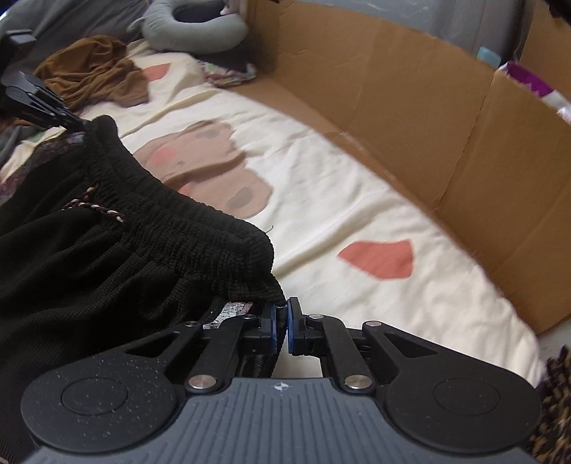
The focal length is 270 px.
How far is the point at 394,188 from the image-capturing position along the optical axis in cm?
33.9

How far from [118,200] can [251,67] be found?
0.538 meters

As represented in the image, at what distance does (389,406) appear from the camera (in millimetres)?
44

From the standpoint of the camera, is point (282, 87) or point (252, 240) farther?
point (282, 87)

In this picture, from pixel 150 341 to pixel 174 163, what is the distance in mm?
273

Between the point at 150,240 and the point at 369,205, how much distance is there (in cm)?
22.5

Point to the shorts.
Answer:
(107, 231)

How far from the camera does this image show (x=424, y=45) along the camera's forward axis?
22.8 centimetres

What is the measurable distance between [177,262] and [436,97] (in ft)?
1.067

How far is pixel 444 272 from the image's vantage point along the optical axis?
23.4cm

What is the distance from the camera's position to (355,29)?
30.8 cm

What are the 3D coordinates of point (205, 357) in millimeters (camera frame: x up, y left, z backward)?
(-31, 21, -64)

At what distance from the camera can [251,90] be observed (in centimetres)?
51.4

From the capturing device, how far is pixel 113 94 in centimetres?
37.1

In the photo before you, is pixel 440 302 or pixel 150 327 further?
pixel 440 302

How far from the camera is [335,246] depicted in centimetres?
24.9

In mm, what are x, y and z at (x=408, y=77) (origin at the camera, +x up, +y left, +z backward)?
(215, -164, -272)

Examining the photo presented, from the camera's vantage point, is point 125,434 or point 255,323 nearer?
point 125,434
